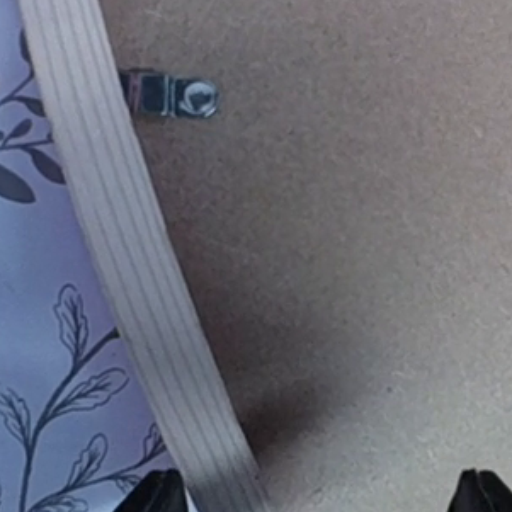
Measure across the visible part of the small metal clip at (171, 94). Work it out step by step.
True size ≈ 1.9 cm
Edge pixels: (123, 88), (217, 100)
Apparent size = √((217 − 123)² + (100 − 88)²) = 95 px
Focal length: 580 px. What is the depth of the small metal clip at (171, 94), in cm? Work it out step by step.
Distance from the camera = focal length × true size / apparent size = 580 × 1.9 / 95 = 11.6 cm
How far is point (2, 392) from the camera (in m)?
0.10
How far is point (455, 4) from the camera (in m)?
0.14
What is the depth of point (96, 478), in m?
0.11
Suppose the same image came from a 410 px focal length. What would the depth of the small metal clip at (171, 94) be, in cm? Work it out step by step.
Distance from the camera = focal length × true size / apparent size = 410 × 1.9 / 95 = 8.2 cm
